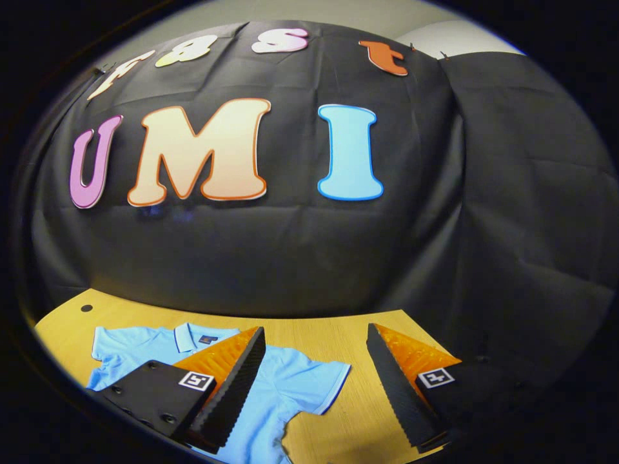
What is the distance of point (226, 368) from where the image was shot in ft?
0.250

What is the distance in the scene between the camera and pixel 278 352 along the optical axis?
13.56 inches

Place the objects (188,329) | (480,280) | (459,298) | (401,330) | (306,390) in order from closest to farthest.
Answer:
1. (306,390)
2. (188,329)
3. (401,330)
4. (480,280)
5. (459,298)

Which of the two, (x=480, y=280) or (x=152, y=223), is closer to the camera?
(x=152, y=223)

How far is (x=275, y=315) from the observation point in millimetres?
489

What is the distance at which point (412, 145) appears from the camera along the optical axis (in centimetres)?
50.0

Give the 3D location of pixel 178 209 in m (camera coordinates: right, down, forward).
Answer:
(-0.299, -0.061, 0.401)

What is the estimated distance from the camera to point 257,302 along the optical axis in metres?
0.475

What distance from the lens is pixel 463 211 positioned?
0.581 m

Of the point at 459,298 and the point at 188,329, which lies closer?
the point at 188,329

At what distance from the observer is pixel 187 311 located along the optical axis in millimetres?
452

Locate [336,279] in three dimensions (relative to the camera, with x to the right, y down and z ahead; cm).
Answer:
(6.9, 13.5, 50.3)

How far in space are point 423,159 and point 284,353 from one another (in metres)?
0.670

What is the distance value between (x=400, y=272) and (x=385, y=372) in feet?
1.726

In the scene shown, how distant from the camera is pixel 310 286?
49.1 cm

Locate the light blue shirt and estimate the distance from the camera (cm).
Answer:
(293, 387), 24.8 cm

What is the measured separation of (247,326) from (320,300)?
19.8 centimetres

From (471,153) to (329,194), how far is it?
60.1cm
